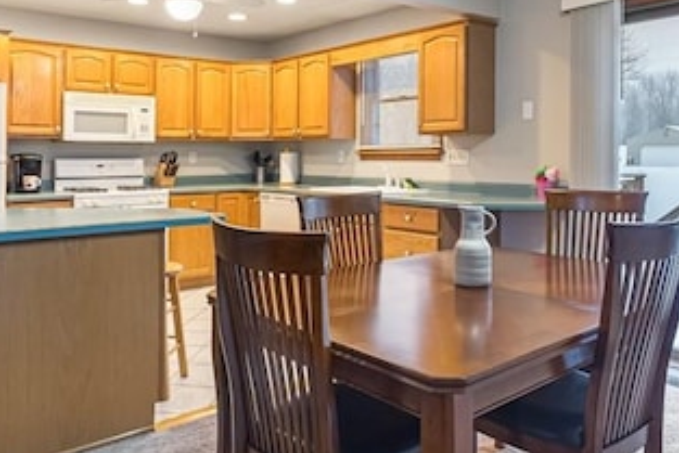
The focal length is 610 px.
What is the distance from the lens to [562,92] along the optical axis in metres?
3.86

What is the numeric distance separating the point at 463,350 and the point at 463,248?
66 centimetres

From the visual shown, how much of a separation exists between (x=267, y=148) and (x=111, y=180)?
169cm

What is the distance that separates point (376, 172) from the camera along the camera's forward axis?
5319mm

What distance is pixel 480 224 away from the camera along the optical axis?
2.02 m

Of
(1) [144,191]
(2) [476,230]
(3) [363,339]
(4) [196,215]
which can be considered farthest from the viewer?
(1) [144,191]

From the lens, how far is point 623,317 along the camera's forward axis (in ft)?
5.03

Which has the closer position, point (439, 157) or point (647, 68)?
point (647, 68)

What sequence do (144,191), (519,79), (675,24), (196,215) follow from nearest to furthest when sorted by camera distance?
1. (196,215)
2. (675,24)
3. (519,79)
4. (144,191)

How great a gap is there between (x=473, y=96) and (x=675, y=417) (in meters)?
2.30

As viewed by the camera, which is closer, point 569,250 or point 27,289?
point 27,289

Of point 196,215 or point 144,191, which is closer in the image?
point 196,215

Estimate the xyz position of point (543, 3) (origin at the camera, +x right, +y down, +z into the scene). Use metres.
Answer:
(1.36, -1.49, 3.93)

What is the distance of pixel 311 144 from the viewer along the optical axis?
19.8 feet

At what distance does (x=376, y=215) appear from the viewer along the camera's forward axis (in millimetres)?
2602

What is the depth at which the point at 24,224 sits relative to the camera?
2326 mm

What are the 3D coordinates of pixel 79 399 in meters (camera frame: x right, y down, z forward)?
(-1.01, 0.66, 2.49)

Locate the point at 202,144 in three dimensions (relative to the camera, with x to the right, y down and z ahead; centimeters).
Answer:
(-137, -85, 617)

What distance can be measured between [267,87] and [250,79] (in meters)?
0.19

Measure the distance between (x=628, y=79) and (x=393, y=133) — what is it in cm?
194

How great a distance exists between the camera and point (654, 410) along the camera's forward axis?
1.79 m

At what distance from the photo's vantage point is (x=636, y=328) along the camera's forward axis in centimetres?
160

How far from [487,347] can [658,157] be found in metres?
2.81
